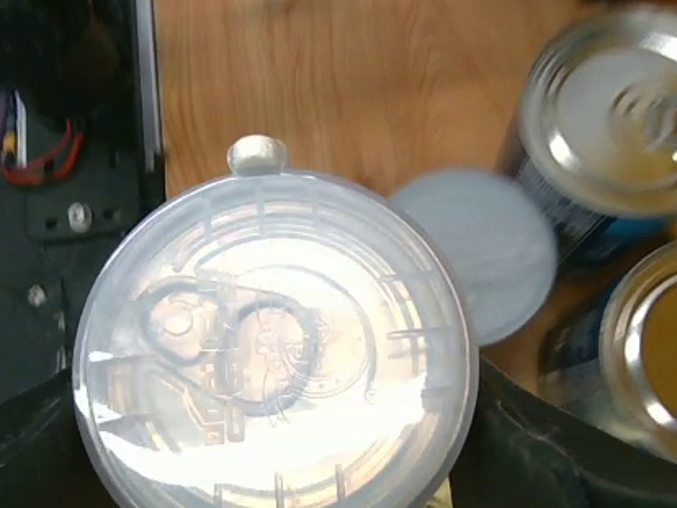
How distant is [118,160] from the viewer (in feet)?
1.214

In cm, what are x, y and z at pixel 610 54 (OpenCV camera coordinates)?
(10.5, -7.7, 25.0)

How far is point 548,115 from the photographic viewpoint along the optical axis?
24.7cm

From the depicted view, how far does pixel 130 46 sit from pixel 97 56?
0.197 feet

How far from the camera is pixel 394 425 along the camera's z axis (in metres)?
0.095

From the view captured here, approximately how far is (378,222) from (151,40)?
0.345 meters

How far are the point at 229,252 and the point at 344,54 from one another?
0.307 meters

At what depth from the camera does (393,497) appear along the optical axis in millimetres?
92

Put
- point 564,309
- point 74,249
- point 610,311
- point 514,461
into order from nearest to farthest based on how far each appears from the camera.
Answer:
point 514,461 < point 610,311 < point 564,309 < point 74,249

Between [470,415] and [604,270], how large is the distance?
0.253 m

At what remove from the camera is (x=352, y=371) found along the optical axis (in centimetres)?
9.7

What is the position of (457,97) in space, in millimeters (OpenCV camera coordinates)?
(68, -90, 371)

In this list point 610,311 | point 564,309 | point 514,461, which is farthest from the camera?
point 564,309

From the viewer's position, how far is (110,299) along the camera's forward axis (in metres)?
0.101

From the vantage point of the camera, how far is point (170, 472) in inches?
3.62

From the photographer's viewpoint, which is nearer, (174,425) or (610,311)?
(174,425)

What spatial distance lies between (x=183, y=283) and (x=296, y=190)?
0.078ft

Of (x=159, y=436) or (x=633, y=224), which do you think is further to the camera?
(x=633, y=224)

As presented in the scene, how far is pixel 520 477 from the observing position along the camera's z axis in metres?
0.080

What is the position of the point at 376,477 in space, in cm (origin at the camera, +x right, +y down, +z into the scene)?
(0.6, 3.3, 9.2)

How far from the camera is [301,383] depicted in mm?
96

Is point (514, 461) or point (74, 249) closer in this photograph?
point (514, 461)

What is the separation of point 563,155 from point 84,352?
0.650 feet
